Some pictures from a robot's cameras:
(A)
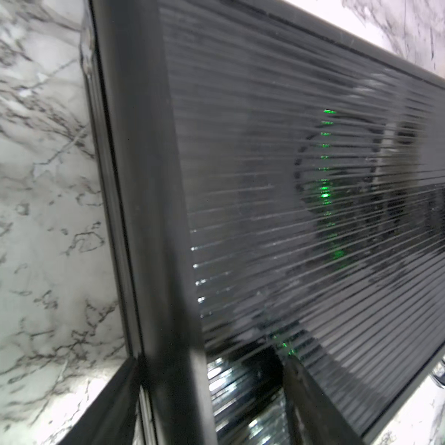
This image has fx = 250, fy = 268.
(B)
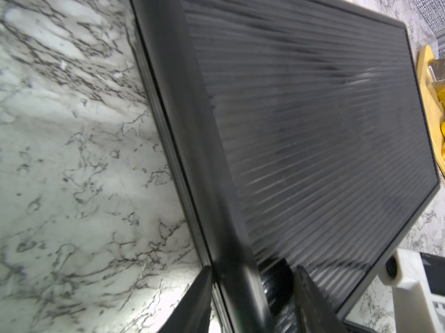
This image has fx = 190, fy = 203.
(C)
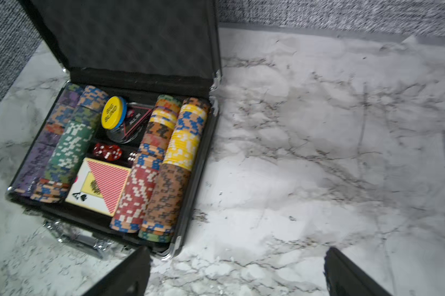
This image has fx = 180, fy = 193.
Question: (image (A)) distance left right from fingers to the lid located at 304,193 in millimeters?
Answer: 43 mm to the right

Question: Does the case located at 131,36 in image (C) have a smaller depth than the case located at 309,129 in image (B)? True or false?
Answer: false

